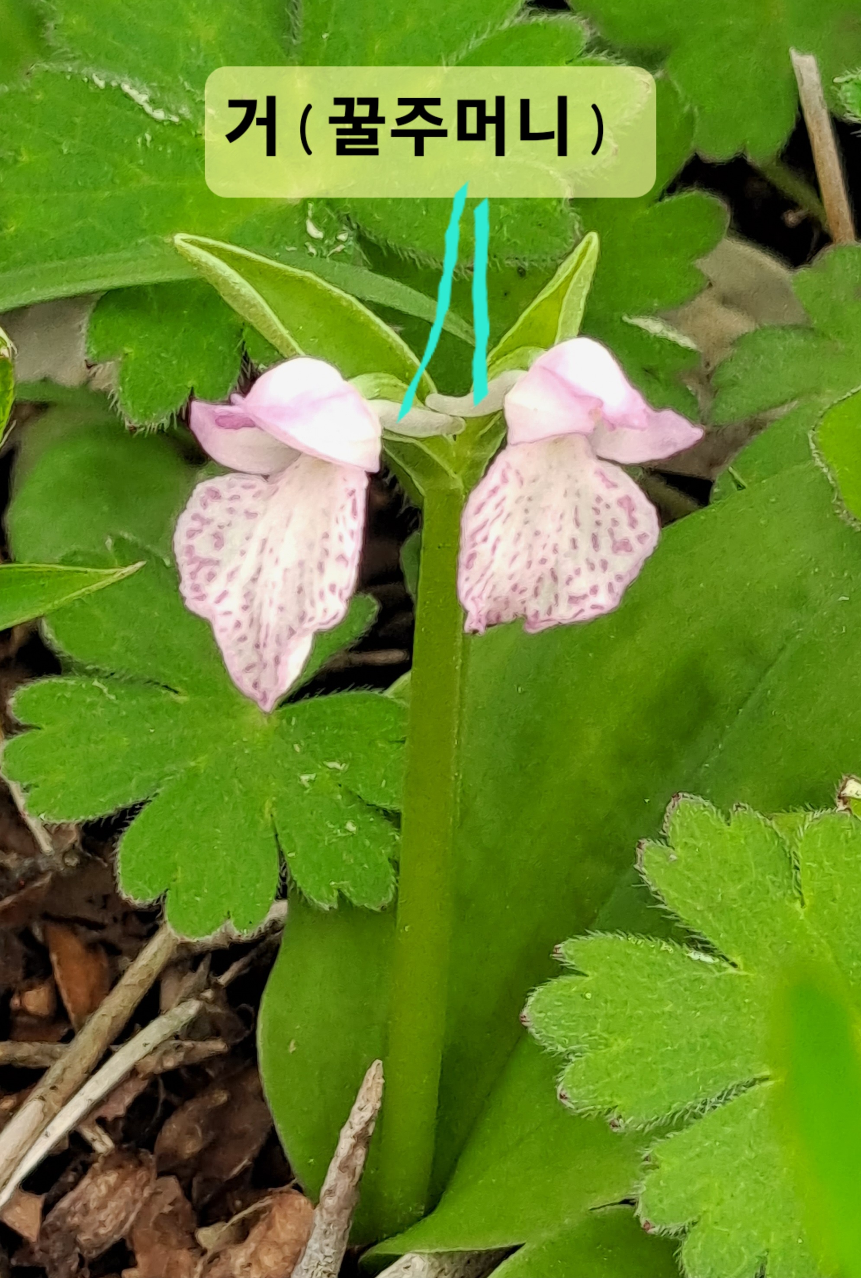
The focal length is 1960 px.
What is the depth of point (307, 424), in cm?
9.3
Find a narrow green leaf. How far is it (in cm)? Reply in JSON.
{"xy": [302, 309], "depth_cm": 9.8}
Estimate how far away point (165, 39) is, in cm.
14.0
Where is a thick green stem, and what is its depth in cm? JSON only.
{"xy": [423, 873], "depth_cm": 11.1}
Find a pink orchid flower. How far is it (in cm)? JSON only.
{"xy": [279, 520], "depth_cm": 9.8}
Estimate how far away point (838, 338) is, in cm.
14.2
